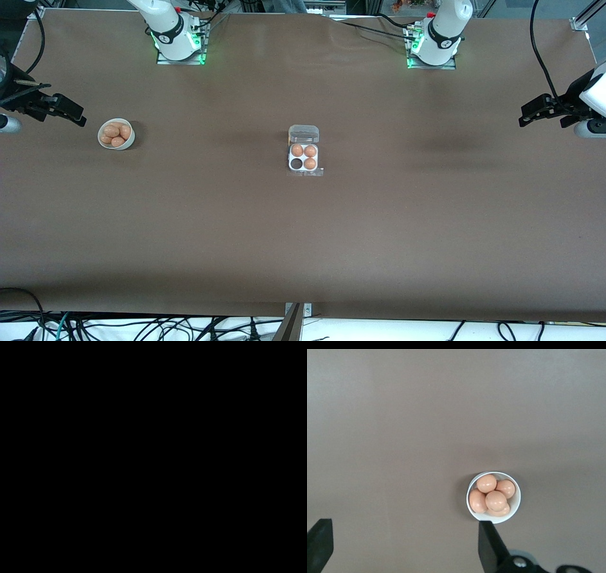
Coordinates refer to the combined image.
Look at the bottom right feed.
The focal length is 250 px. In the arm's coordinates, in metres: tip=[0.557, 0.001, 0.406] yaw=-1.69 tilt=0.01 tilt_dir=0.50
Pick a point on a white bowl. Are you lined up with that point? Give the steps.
White bowl: at (468, 499)
Going straight down, the gripper lands at: (419, 442)
Gap right in the picture ≈ 0.110 m
Gap up in the picture ≈ -0.128 m
Picture right, in the arm's axes = (cos(yaw), sin(yaw)) = (cos(-1.69), sin(-1.69)) = (-0.119, -0.993)
Picture up, in the arm's axes = (-sin(yaw), cos(yaw)) = (0.993, -0.119)
Move = gap right × picture right + gap up × picture up = 0.110 × (-0.119, -0.993) + (-0.128) × (0.993, -0.119) = (-0.140, -0.094) m
Target = tip + move = (0.557, 0.001) + (-0.140, -0.094) = (0.417, -0.093) m
Distance to move = √((-0.140)² + (-0.094)²) = 0.169 m
Lined up (within 0.02 m)? 0.169 ≥ 0.02, so no
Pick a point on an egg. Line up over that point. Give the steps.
Egg: at (495, 501)
Going straight down, the gripper lands at: (419, 442)
Gap right in the picture ≈ 0.157 m
Gap up in the picture ≈ -0.115 m
Picture right, in the arm's axes = (cos(yaw), sin(yaw)) = (cos(-1.69), sin(-1.69)) = (-0.119, -0.993)
Picture up, in the arm's axes = (-sin(yaw), cos(yaw)) = (0.993, -0.119)
Move = gap right × picture right + gap up × picture up = 0.157 × (-0.119, -0.993) + (-0.115) × (0.993, -0.119) = (-0.133, -0.142) m
Target = tip + move = (0.557, 0.001) + (-0.133, -0.142) = (0.424, -0.141) m
Distance to move = √((-0.133)² + (-0.142)²) = 0.195 m
Already lined up (within 0.02 m)? 0.195 ≥ 0.02, so no
